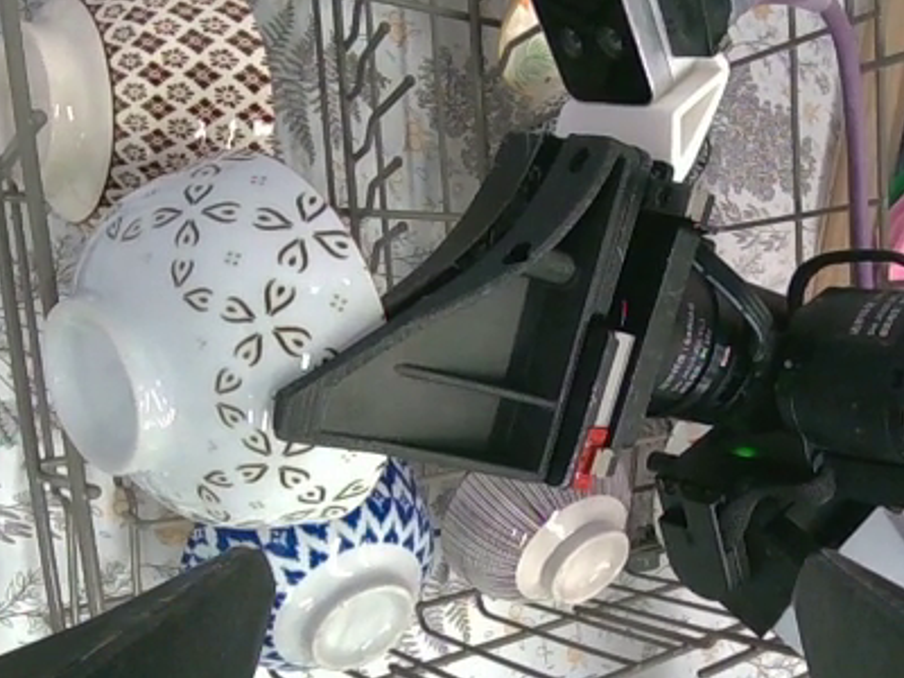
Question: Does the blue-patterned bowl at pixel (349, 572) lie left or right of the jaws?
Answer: Left, I think.

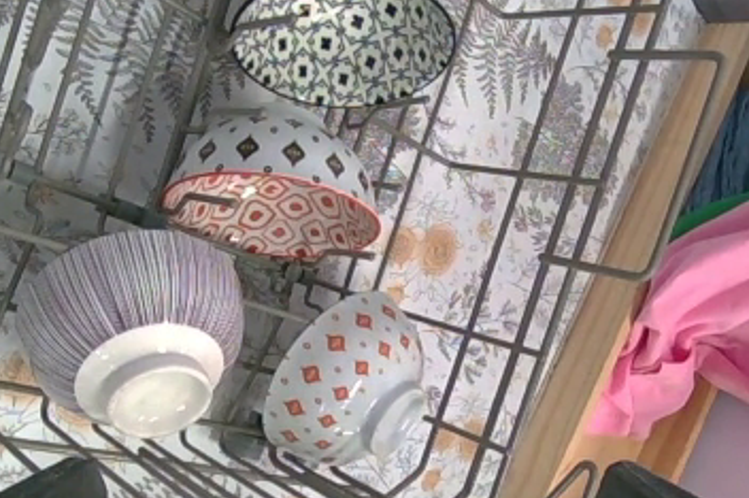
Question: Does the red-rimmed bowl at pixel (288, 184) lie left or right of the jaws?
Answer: Left, I think.

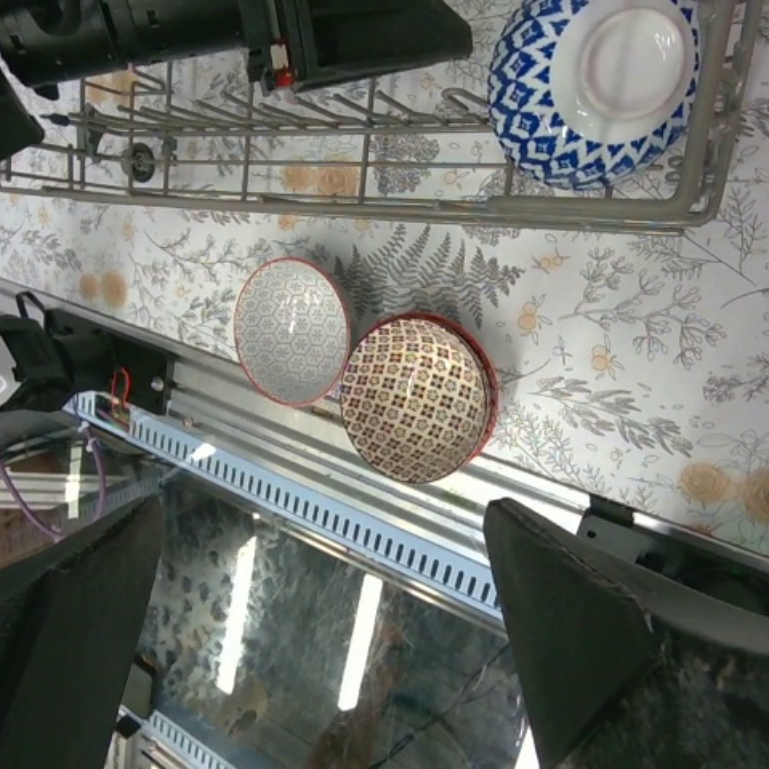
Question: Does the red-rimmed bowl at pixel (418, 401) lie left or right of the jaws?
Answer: Right, I think.

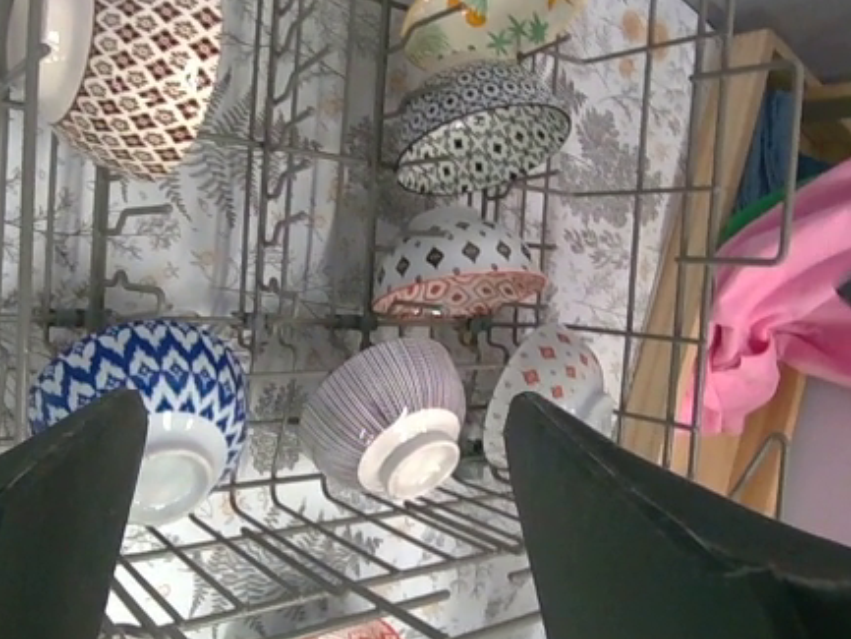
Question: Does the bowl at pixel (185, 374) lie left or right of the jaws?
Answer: Left, I think.

